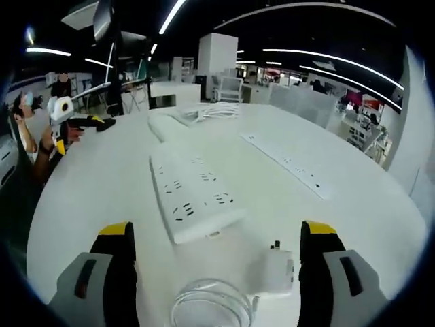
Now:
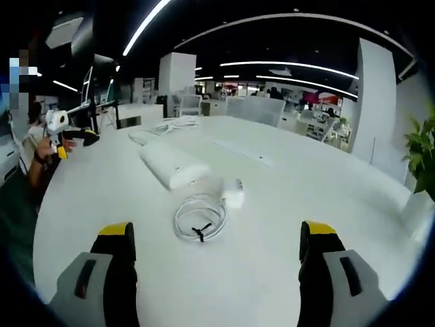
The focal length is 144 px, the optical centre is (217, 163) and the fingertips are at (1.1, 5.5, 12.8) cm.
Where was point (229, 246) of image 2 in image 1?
out of view
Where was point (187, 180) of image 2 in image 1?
[206, 231]
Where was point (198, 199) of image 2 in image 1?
[212, 293]
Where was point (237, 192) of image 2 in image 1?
[281, 295]
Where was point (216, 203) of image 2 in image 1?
[240, 303]
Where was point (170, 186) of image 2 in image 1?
[175, 240]
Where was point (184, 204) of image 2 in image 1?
[190, 292]
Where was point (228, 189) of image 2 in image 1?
[267, 286]
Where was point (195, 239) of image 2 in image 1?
out of view
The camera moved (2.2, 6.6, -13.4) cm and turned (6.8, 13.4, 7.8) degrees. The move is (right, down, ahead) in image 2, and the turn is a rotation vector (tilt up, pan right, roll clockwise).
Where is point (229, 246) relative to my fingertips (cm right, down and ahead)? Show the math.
Same point in image 1: out of view, so can't triangulate
Estimated depth ~ 15.8 cm
Right of the camera ~ 1.5 cm
Down from the camera ~ 10.5 cm
From the fingertips = (right, down, depth) - fingertips = (1.5, 10.5, 15.8) - (1.1, 5.5, 12.8) = (0.4, 5.0, 3.0) cm
Is that point where the fingertips would close? no
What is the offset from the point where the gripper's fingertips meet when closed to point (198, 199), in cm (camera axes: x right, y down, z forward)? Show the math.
Same point in image 1: (212, 293)
Lens distortion: too large to triangulate
Estimated depth ~ 21.6 cm
Right of the camera ~ -2.9 cm
Down from the camera ~ 5.7 cm
From the fingertips = (right, down, depth) - fingertips = (-2.9, 5.7, 21.6) - (1.1, 5.5, 12.8) = (-4.0, 0.2, 8.8) cm
Is that point where the fingertips would close? no
